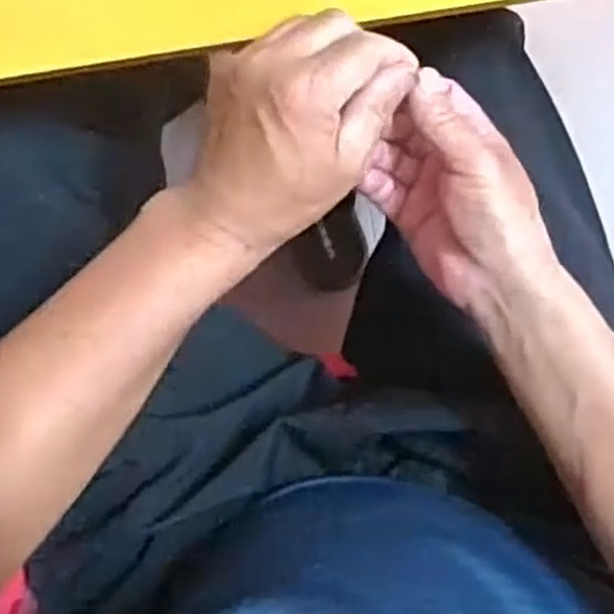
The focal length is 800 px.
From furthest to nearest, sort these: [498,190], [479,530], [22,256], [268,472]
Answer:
1. [22,256]
2. [268,472]
3. [479,530]
4. [498,190]

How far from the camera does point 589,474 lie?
1.302 feet

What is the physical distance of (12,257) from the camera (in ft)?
1.821

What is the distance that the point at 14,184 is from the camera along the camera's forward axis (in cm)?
54.9

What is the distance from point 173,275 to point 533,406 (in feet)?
0.619

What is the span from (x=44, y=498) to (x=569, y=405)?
246 mm

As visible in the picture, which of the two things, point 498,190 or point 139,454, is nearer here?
point 498,190

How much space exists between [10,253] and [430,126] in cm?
30.0

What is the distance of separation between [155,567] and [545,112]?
1.234 feet

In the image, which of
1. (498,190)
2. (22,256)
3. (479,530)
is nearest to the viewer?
(498,190)

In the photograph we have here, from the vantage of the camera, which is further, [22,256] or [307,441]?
[22,256]

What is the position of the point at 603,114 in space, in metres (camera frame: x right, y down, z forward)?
(0.478, -0.309, 1.215)

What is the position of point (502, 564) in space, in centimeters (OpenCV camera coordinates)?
(10.1, 12.9, 41.8)

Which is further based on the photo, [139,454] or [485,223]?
[139,454]

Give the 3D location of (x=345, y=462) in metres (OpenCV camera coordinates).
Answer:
(0.025, 0.091, 0.502)

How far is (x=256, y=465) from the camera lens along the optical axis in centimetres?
50.3

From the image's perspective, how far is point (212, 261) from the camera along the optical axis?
38.9 centimetres

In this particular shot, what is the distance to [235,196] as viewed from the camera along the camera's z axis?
377mm

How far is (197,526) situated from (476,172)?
0.265m

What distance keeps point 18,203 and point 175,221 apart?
0.202 metres

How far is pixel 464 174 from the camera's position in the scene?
38.7 centimetres

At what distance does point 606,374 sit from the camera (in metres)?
0.387

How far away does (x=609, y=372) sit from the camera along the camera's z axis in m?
0.388
